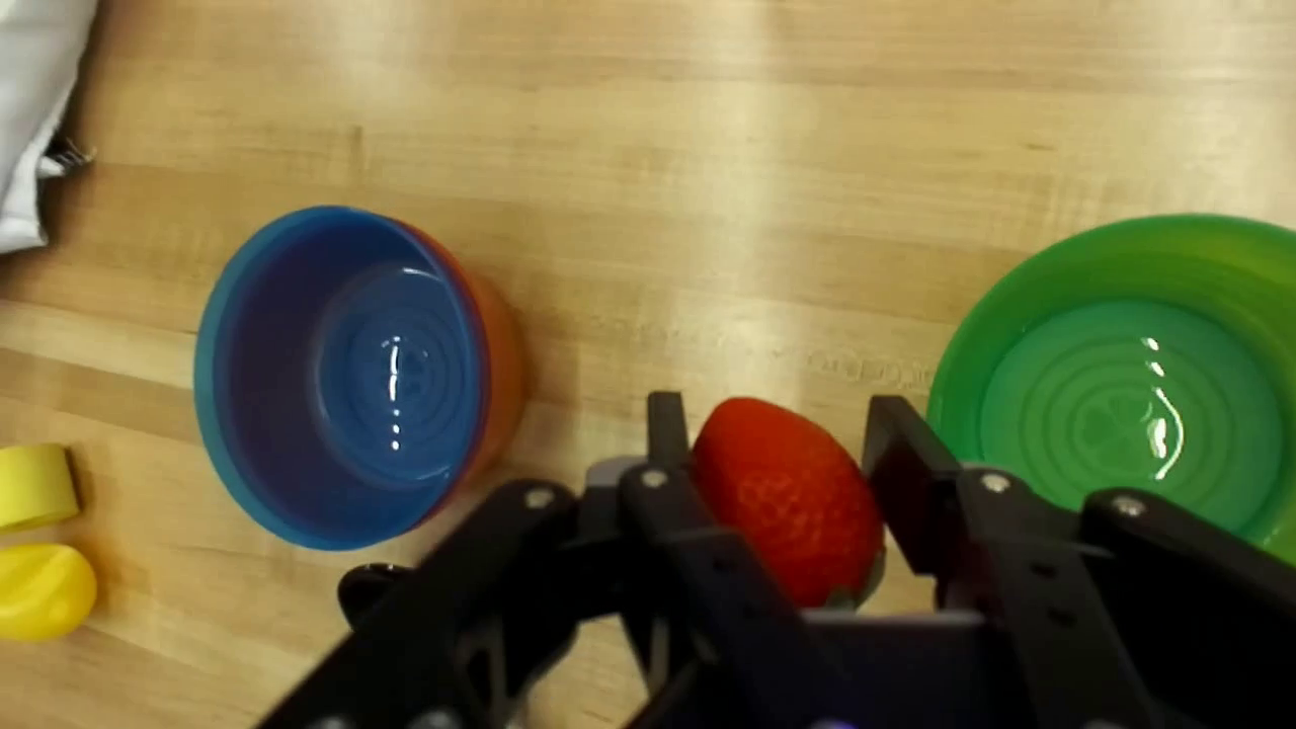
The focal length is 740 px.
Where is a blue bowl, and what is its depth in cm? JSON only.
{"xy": [406, 374], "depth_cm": 29.8}
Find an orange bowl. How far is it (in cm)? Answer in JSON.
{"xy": [502, 374], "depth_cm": 26.5}
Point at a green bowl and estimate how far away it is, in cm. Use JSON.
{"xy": [1113, 396], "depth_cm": 23.3}
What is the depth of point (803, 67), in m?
0.267
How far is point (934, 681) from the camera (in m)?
0.085
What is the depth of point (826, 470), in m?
0.151
